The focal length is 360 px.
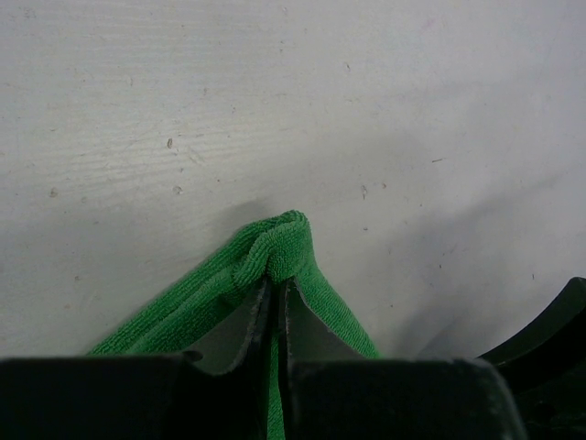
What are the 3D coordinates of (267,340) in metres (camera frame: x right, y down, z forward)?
(-0.007, 0.028, 0.084)

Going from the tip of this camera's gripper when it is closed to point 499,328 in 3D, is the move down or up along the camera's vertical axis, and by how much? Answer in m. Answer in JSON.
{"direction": "down", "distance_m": 0.052}

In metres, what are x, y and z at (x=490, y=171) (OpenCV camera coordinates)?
(0.134, -0.036, 0.249)

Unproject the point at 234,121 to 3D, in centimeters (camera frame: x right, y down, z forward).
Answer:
(-2.8, -4.4, 15.5)

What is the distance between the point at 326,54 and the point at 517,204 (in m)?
0.189

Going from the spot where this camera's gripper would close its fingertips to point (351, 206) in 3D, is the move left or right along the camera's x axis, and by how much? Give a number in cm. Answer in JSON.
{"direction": "right", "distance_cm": 3.5}

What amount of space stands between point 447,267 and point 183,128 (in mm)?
176

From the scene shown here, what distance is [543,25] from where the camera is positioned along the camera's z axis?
0.283 meters

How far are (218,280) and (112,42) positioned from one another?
0.321 feet

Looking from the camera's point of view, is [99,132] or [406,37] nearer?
[99,132]

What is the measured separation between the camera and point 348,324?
177 millimetres

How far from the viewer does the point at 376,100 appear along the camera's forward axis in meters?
0.195

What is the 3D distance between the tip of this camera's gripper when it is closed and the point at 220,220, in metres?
0.036

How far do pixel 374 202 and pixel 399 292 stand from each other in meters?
0.055

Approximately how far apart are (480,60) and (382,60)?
92mm

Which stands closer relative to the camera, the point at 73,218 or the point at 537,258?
the point at 73,218

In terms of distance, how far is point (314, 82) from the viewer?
175mm

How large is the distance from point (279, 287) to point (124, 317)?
6.0 centimetres

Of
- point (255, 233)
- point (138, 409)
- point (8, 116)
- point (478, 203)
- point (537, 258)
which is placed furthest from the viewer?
point (537, 258)

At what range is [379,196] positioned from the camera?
0.646 feet

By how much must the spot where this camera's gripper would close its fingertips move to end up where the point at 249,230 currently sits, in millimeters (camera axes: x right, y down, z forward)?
(-13, -21, 6)

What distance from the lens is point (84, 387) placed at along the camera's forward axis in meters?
0.032

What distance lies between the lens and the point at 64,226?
0.406ft

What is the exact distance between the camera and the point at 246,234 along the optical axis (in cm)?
15.3

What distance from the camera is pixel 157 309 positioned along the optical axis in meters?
0.137

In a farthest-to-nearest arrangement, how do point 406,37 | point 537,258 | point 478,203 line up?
1. point 537,258
2. point 478,203
3. point 406,37

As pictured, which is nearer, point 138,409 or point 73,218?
point 138,409
